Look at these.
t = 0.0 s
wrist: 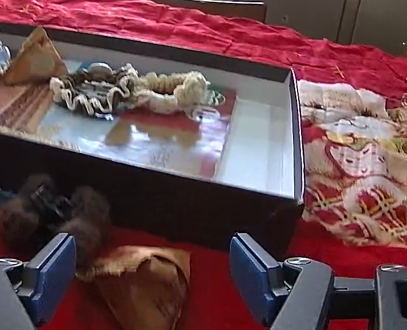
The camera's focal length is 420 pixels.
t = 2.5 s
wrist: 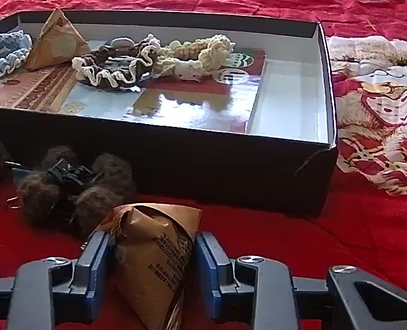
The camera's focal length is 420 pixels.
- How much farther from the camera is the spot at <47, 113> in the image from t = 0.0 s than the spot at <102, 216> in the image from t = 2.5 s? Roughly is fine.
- 14 cm
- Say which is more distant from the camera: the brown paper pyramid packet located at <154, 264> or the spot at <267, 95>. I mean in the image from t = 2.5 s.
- the spot at <267, 95>
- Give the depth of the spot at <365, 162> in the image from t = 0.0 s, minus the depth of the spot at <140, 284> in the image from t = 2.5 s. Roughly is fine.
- 20 cm
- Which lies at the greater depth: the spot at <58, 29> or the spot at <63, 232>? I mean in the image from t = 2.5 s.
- the spot at <58, 29>
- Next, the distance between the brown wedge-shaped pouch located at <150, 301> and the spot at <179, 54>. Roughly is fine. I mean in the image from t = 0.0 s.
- 28 cm
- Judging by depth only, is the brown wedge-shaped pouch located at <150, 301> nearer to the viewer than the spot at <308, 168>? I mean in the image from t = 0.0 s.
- yes
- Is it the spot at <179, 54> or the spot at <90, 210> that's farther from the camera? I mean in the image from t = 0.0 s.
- the spot at <179, 54>
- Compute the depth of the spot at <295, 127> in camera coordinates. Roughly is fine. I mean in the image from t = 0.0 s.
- 30 cm
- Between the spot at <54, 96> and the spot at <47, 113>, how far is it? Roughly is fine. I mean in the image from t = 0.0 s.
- 3 cm
